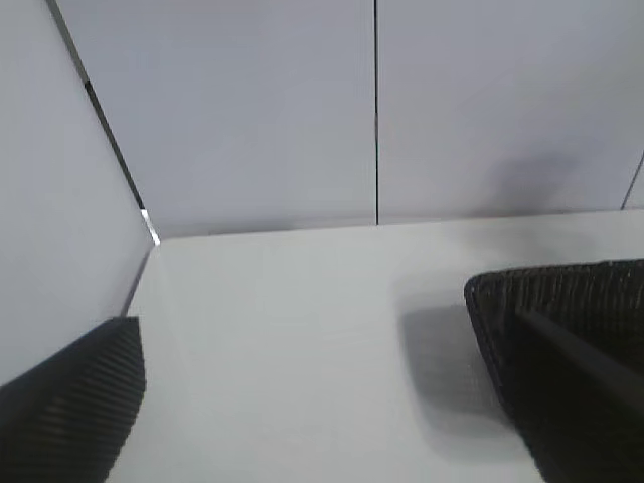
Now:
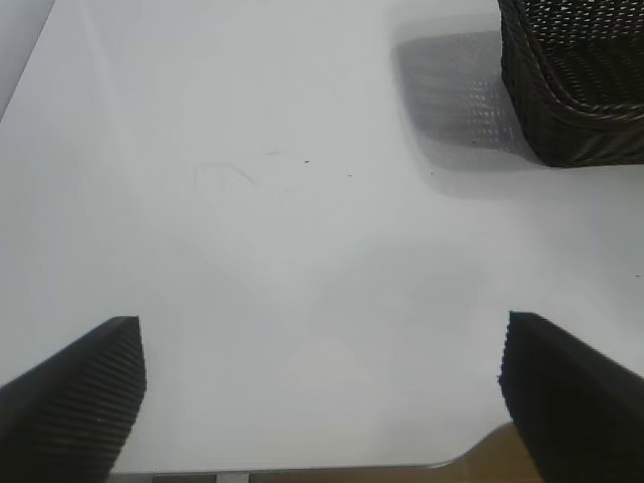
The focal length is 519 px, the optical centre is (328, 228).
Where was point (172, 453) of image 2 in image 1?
out of view
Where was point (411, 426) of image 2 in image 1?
out of view
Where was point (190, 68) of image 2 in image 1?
[235, 254]
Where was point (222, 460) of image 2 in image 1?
out of view
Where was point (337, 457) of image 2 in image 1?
out of view
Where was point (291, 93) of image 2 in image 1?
[315, 276]
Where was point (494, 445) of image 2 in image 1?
out of view
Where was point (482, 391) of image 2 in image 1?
out of view
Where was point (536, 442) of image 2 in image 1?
on the gripper
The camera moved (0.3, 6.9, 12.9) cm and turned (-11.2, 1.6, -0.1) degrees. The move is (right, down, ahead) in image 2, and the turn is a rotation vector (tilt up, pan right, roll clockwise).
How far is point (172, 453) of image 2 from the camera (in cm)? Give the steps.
In image 1: out of view, so can't triangulate
Depth: about 35.1 cm
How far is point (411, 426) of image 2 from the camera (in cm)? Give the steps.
In image 1: out of view, so can't triangulate
Depth: about 35.3 cm
